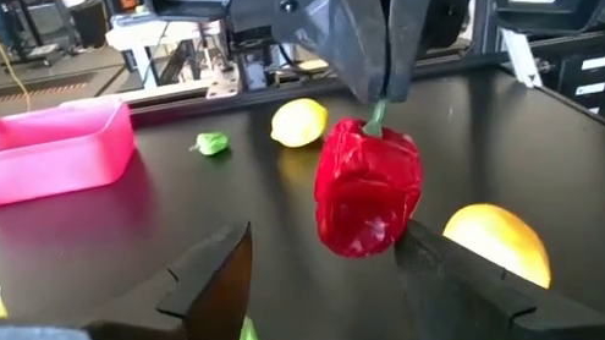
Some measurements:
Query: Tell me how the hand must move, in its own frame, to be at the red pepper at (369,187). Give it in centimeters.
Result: right 0.8 centimetres / up 1.9 centimetres / back 0.8 centimetres
